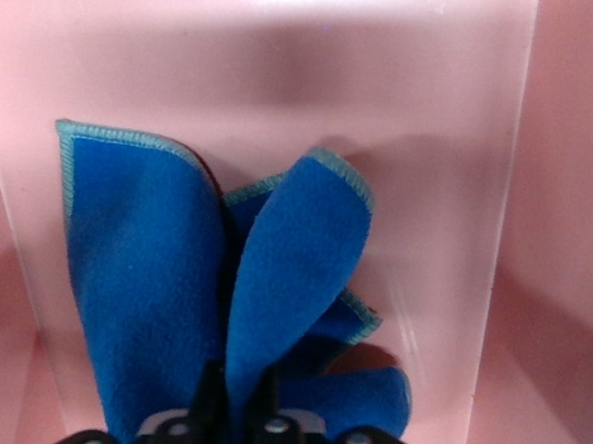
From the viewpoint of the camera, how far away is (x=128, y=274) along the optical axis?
17.2 centimetres

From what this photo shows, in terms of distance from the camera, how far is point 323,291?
15.7cm

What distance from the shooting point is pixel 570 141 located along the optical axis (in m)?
0.16

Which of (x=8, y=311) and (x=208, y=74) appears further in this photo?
(x=8, y=311)

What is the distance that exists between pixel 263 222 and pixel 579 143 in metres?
0.10

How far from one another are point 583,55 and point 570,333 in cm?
8.7

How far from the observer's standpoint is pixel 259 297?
0.15 metres

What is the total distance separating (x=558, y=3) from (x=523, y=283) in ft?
0.33

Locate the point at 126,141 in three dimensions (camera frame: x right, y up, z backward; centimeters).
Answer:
(-7.2, 3.4, -20.3)

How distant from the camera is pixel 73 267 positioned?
198 millimetres

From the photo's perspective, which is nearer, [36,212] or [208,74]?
[208,74]

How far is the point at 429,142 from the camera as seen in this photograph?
0.652 ft

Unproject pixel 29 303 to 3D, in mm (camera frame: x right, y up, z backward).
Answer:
(-136, -42, -244)

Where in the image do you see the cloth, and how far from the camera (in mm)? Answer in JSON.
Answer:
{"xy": [221, 296], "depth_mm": 179}

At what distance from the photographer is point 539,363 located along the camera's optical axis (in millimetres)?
185

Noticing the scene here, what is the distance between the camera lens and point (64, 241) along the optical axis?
228 millimetres

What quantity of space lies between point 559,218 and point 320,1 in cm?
11.3
